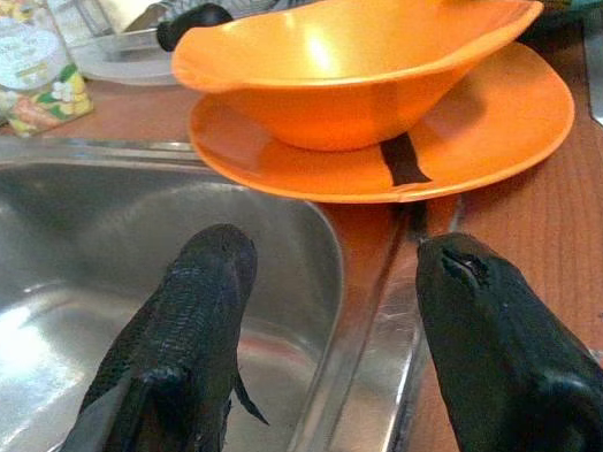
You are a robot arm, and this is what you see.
Q1. What's the as-the-crow-flies distance from the spot at (384, 100) to the spot at (346, 427)? I need it in centimetres. Format: JSON
A1. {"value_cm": 13.0}

Q2. Who's farther from the camera here, the spot at (571, 312) or the spot at (220, 405)? Format: JSON
A2. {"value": "spot at (571, 312)"}

Q3. Tell me the distance from the camera to the spot at (346, 427). I need it in centimetres. Format: JSON
A3. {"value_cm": 14.5}

Q4. Calculate the distance from the spot at (220, 405) to the spot at (402, 102). I need it in centimetres. Format: JSON
A4. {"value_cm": 16.4}

Q5. How far away from the viewer does the spot at (384, 100) sit? I need it in centimetres. Format: JSON
A5. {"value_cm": 19.9}

Q6. Depth to the spot at (173, 144), please. I need it in centimetres. Format: JSON
A6. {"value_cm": 32.4}

